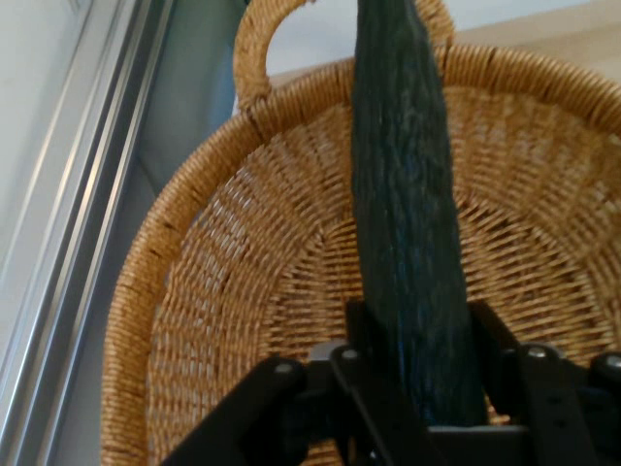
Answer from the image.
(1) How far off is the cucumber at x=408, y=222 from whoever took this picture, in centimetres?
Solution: 15.7 centimetres
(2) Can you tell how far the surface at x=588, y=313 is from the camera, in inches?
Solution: 10.7 inches
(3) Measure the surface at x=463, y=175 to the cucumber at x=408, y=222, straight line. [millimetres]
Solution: 159 millimetres
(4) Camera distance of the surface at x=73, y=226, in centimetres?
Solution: 43.4 centimetres
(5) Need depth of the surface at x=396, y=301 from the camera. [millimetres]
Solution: 156 millimetres
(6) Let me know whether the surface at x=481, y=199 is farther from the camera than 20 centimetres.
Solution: Yes
